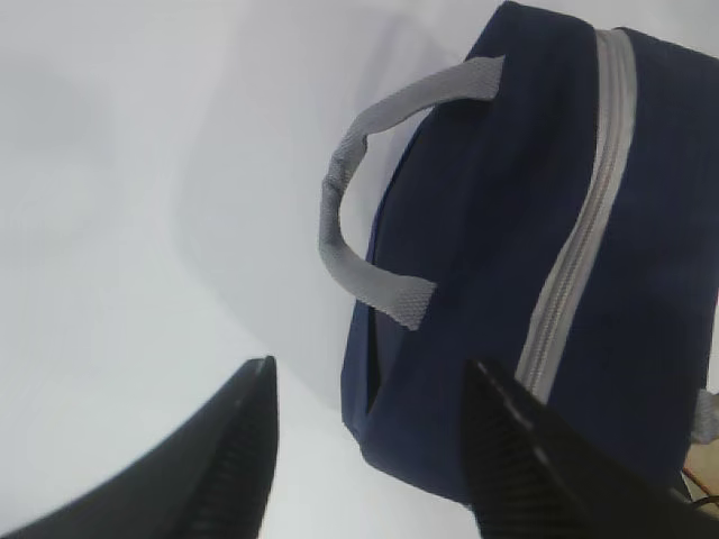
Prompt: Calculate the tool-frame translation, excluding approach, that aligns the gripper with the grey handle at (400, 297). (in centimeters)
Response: right by 1.3 cm / down by 2.4 cm

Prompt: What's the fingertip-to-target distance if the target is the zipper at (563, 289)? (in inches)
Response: about 4.7 in

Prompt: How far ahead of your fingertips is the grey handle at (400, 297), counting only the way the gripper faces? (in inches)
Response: about 3.9 in

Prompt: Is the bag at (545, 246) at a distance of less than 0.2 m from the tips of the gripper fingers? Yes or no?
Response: yes

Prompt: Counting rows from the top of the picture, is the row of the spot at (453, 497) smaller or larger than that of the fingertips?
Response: larger

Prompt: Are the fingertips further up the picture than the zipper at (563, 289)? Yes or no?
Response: no

